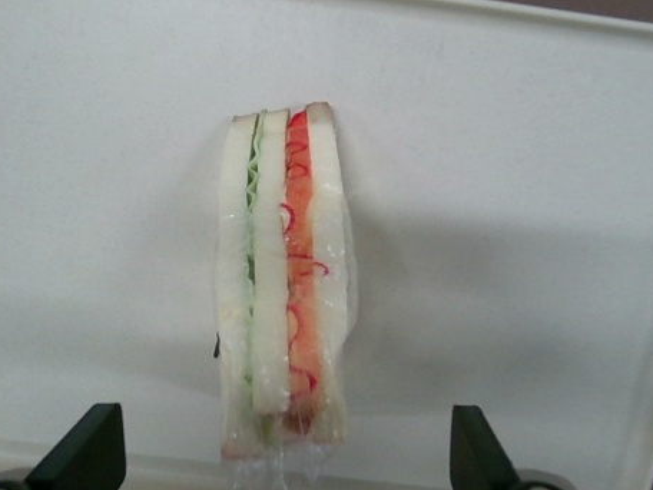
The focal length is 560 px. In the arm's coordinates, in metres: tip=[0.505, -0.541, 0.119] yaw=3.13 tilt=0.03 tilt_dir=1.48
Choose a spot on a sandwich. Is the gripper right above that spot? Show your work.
Sandwich: pixel (282, 285)
Going straight down, the gripper lands at: (297, 371)
Gap right in the picture: about -0.005 m
Gap up in the picture: about 0.027 m
Picture right, in the arm's axes = (cos(yaw), sin(yaw)) = (cos(3.13), sin(3.13)) = (-1.000, 0.012)
Picture up, in the arm's axes = (-sin(yaw), cos(yaw)) = (-0.012, -1.000)
Move = gap right * picture right + gap up * picture up = -0.005 * (-1.000, 0.012) + 0.027 * (-0.012, -1.000) = (0.005, -0.027) m
Target = tip + move = (0.505, -0.541) + (0.005, -0.027) = (0.510, -0.568) m
Distance to move = sqrt(0.005^2 + (-0.027)^2) = 0.027 m
Lined up (within 0.02 m)? 0.027 >= 0.02, so no
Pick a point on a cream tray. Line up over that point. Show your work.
Cream tray: pixel (544, 199)
Going straight down, the gripper lands at: (297, 371)
Gap right in the picture: about 0.114 m
Gap up in the picture: about 0.046 m
Picture right, in the arm's axes = (cos(yaw), sin(yaw)) = (cos(3.13), sin(3.13)) = (-1.000, 0.012)
Picture up, in the arm's axes = (-sin(yaw), cos(yaw)) = (-0.012, -1.000)
Move = gap right * picture right + gap up * picture up = 0.114 * (-1.000, 0.012) + 0.046 * (-0.012, -1.000) = (-0.115, -0.045) m
Target = tip + move = (0.505, -0.541) + (-0.115, -0.045) = (0.390, -0.586) m
Distance to move = sqrt((-0.115)^2 + (-0.045)^2) = 0.123 m
Lined up before the move (within 0.02 m)? 0.123 >= 0.02, so no
